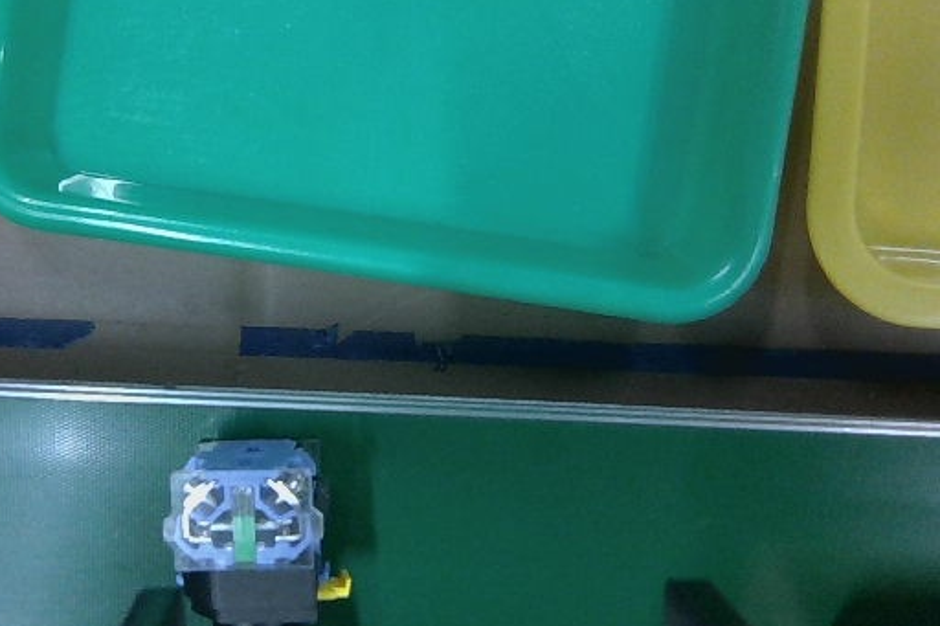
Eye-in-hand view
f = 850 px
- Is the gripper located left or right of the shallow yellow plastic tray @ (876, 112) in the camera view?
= left
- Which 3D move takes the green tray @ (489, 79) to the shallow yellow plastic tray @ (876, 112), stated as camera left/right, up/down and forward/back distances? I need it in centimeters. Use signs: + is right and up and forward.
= 12.7, -1.1, -0.1
